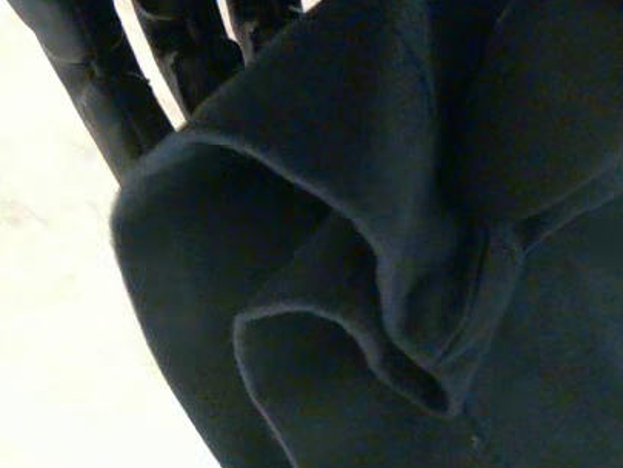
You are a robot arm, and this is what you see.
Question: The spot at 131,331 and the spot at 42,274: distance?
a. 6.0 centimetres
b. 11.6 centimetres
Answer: b.

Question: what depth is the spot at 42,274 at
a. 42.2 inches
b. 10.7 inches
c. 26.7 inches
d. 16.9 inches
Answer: c.

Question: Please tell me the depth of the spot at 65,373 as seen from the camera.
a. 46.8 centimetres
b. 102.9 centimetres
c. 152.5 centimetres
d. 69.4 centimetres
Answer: d.

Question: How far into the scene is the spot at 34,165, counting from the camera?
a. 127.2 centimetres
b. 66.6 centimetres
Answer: b.

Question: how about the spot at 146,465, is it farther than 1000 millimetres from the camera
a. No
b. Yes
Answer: a.

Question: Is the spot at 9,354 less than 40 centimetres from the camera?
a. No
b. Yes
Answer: a.

